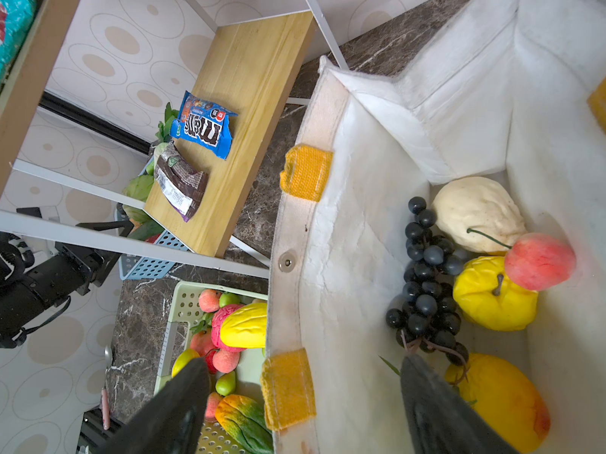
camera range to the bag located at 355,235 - 25.0 cm
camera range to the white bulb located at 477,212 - 23.5 cm
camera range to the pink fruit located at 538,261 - 18.2 cm
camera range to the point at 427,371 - 8.0 cm
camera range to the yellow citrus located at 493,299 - 22.1 cm
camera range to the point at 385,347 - 25.4 cm
